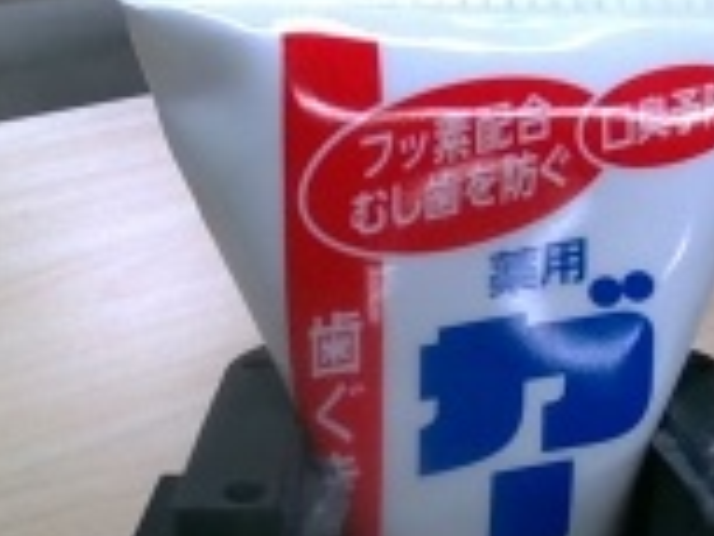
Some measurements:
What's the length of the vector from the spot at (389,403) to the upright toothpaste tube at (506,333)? The distance is about 11 millimeters.
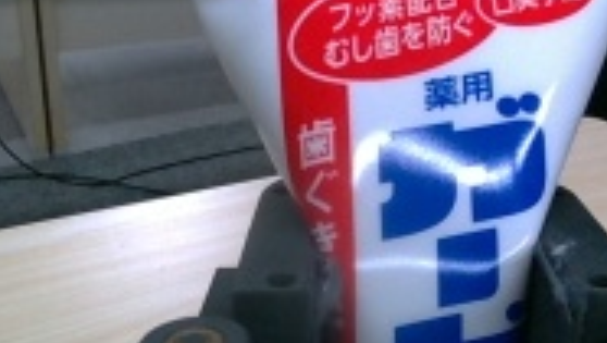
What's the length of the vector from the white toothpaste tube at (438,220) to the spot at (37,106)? The distance is about 1515 millimeters.
